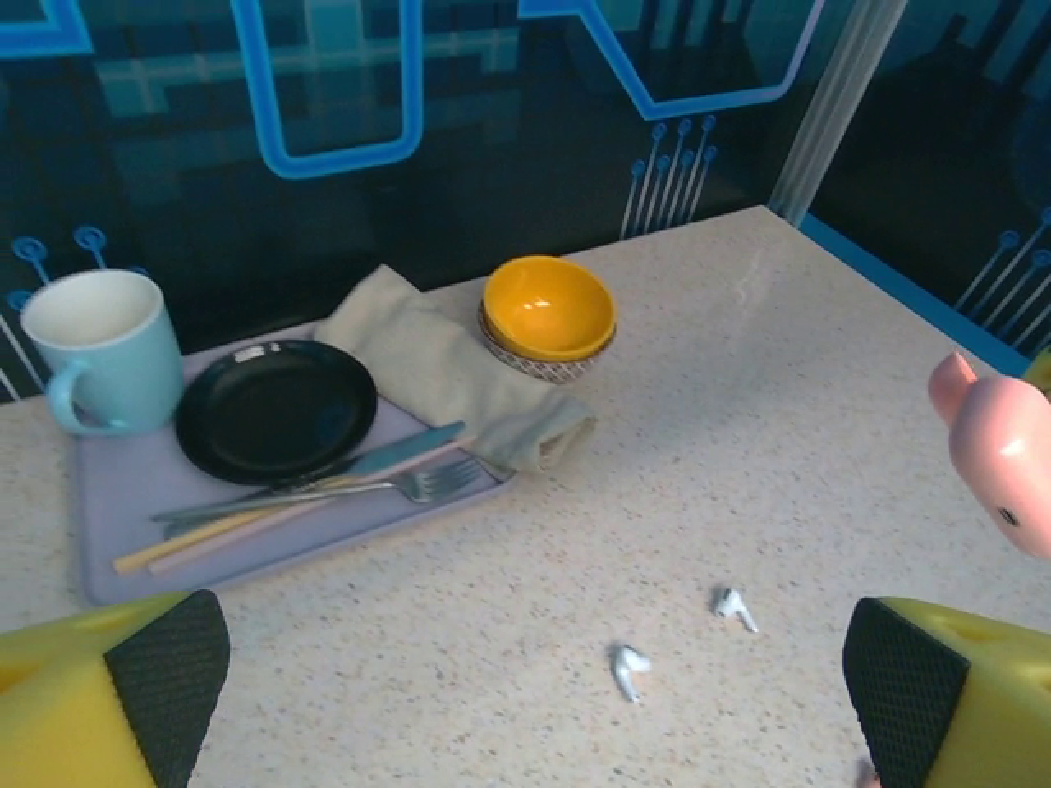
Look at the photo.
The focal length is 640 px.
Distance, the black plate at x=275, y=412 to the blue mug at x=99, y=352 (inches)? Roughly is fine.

5

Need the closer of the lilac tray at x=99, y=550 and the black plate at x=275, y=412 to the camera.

lilac tray

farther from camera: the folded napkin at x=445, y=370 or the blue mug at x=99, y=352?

folded napkin

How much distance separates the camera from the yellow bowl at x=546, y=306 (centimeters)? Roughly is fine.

58

